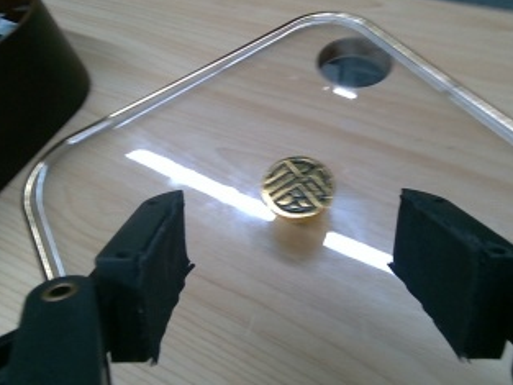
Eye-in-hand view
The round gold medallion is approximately 3.2 cm in width.
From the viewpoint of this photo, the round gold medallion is 16.3 cm away.
